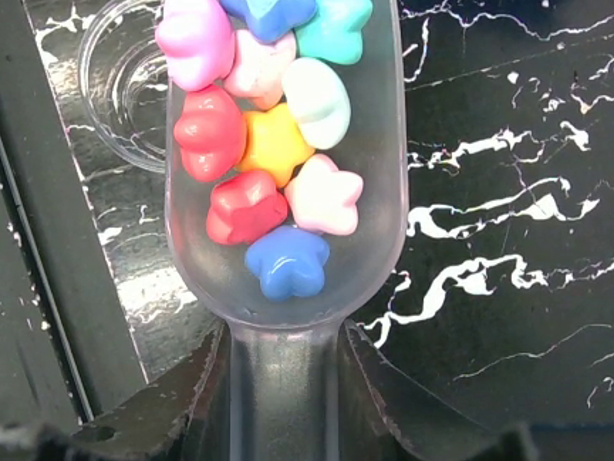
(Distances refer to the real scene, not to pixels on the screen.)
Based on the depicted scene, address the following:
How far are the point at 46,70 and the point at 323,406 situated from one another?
0.258 meters

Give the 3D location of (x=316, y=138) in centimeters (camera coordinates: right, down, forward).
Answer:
(0.2, -2.4, 14.8)

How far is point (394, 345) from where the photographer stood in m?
0.328

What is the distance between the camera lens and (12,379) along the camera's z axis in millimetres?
296

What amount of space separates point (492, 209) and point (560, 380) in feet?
0.376

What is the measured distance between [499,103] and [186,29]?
0.832 ft

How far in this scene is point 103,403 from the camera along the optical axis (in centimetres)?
30.9

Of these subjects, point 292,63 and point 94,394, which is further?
point 94,394

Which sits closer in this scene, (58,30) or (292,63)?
(292,63)

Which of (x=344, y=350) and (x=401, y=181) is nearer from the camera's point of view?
(x=344, y=350)

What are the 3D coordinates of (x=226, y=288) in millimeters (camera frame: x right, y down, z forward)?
(-20, 14, 137)

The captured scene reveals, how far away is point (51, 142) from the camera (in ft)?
1.002

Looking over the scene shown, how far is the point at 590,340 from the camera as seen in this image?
1.131 feet

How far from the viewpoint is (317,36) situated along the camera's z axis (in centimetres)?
14.3

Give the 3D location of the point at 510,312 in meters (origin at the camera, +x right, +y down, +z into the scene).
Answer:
(0.123, 0.050, 0.338)

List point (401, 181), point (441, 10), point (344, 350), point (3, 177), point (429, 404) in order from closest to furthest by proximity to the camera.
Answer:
point (429, 404), point (344, 350), point (401, 181), point (3, 177), point (441, 10)

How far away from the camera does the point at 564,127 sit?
342mm

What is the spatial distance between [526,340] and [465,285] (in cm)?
5.3

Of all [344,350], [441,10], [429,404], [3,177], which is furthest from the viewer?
[441,10]

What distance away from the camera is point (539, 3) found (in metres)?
0.340

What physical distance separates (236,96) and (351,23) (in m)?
0.034

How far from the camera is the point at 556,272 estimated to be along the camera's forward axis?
342 mm

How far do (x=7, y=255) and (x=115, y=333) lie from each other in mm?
72
